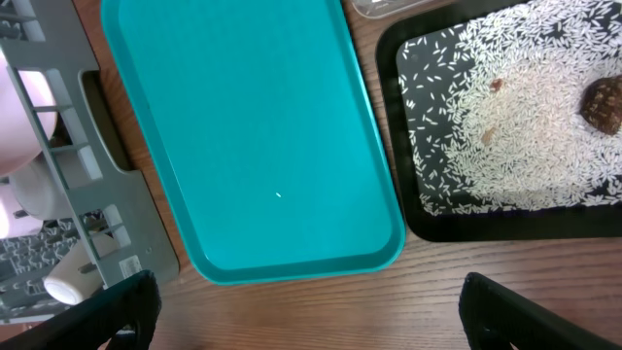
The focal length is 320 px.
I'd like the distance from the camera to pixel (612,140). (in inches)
about 9.3in
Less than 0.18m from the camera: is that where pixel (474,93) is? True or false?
false
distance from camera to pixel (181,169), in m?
about 0.428m
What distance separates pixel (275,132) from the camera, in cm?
about 35.5cm
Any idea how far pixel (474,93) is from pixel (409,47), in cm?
about 6.9cm
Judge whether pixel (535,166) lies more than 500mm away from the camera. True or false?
false
